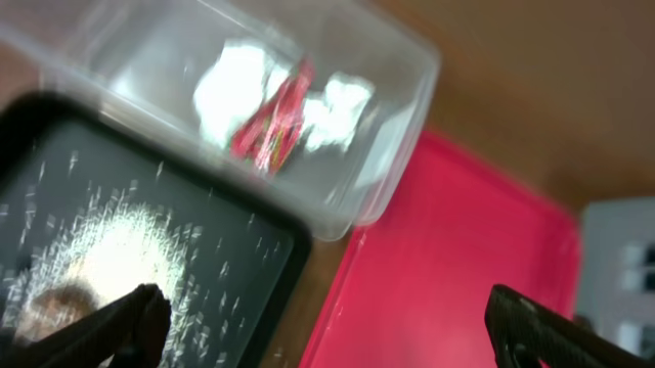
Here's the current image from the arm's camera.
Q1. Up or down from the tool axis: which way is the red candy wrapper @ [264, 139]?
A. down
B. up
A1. A. down

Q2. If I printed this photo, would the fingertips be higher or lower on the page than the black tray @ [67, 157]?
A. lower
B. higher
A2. A. lower

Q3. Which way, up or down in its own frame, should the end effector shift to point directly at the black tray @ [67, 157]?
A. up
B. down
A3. B. down

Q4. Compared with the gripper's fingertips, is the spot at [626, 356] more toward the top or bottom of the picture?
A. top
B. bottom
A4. B. bottom

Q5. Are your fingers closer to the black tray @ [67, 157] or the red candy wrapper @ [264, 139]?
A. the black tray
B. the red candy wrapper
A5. B. the red candy wrapper

